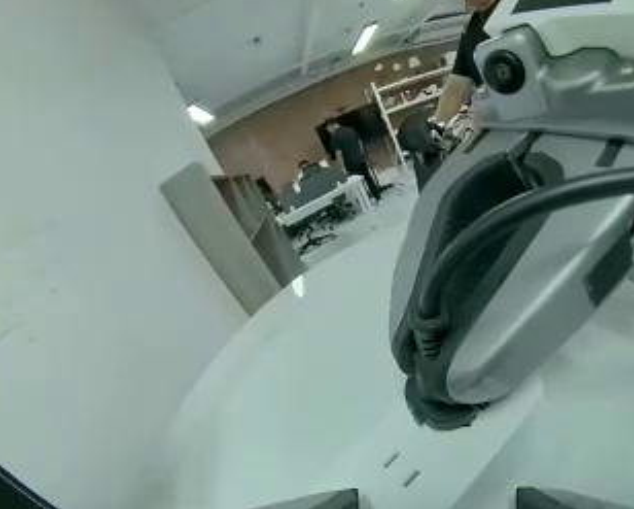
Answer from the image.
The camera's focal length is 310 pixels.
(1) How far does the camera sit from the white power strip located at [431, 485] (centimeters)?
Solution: 8.2
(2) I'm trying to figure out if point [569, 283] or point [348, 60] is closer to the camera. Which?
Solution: point [569, 283]
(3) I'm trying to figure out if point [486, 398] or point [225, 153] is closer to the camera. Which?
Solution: point [486, 398]
